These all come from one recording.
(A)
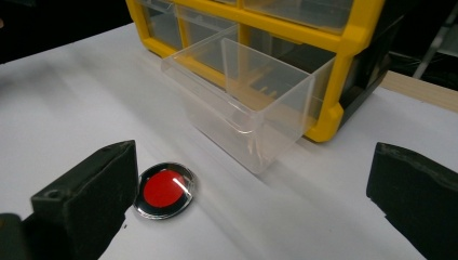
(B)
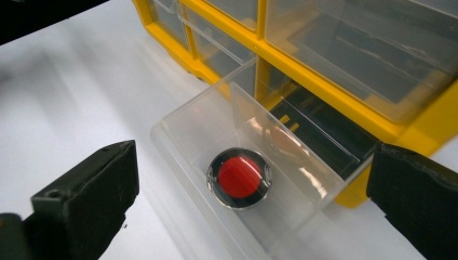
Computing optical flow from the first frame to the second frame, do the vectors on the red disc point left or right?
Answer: Right.
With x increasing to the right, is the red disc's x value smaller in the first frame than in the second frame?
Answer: Yes.
